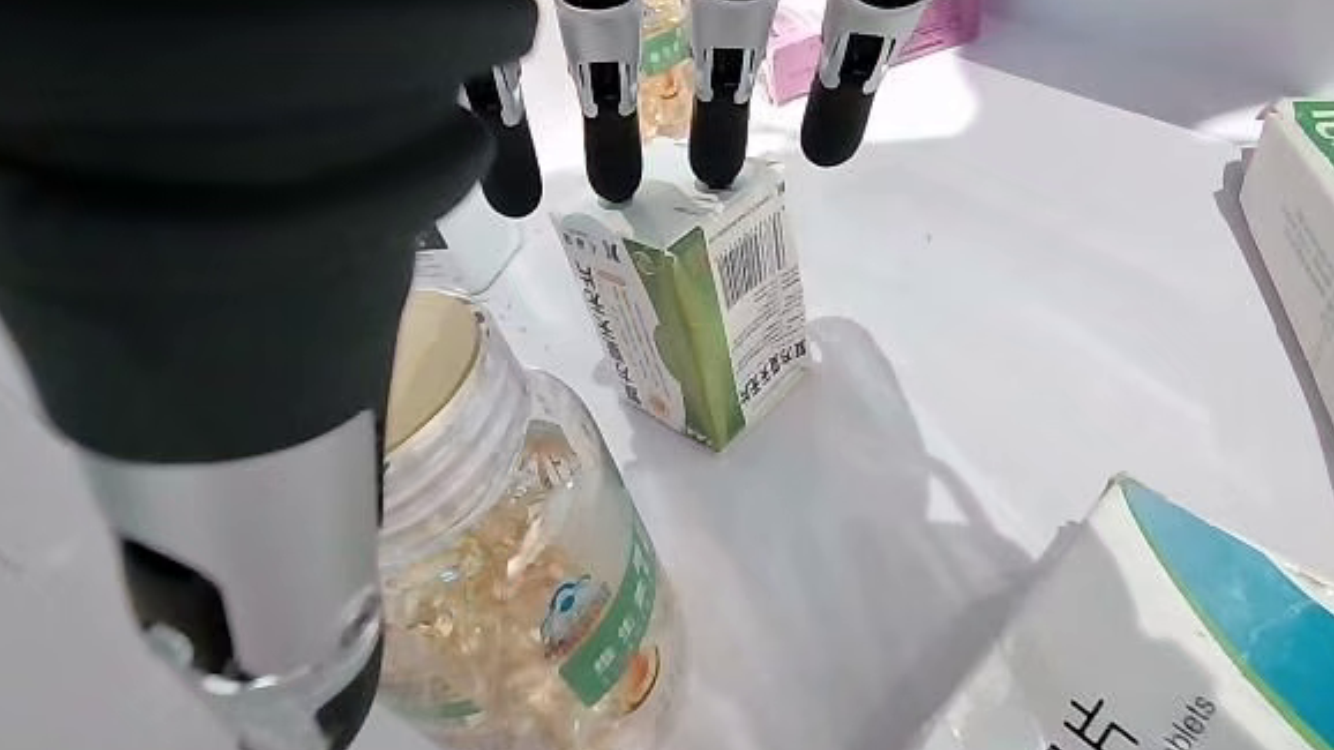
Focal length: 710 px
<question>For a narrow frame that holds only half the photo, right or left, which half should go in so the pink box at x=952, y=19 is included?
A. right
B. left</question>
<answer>A. right</answer>
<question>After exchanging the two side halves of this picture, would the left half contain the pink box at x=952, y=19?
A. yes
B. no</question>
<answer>A. yes</answer>
